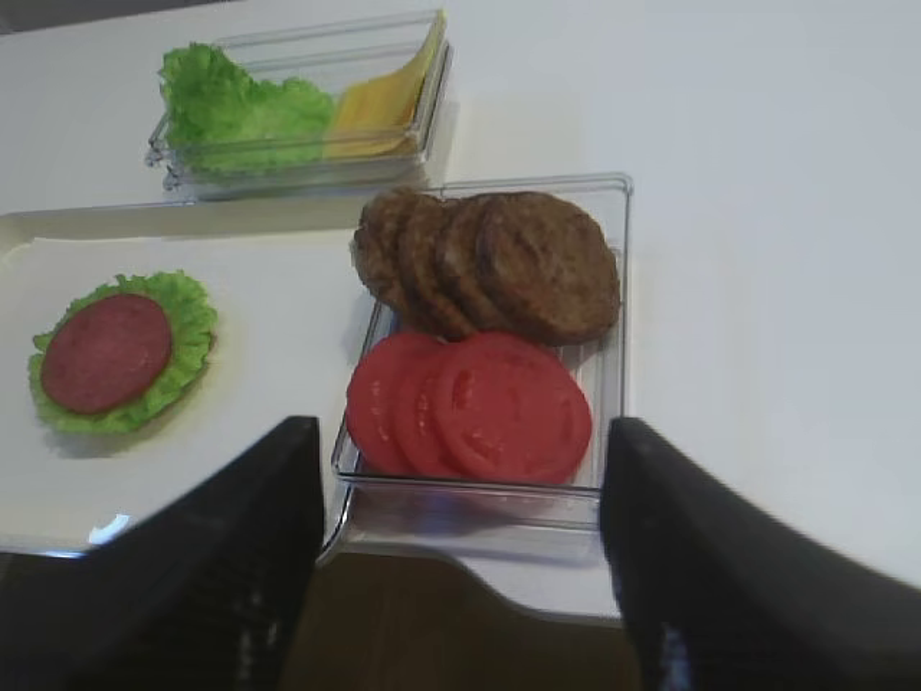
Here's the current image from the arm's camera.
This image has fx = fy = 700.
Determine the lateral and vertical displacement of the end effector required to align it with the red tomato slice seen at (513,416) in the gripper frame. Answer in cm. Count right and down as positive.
2.5, 9.6

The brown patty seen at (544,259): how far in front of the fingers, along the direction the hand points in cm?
25.2

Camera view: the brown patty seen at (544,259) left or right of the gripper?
right

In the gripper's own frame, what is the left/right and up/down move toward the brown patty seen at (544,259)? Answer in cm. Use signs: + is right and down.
4.4, 3.7

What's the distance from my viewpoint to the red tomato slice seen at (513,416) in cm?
33.5

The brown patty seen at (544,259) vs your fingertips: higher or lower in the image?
higher

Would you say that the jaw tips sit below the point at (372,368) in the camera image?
yes

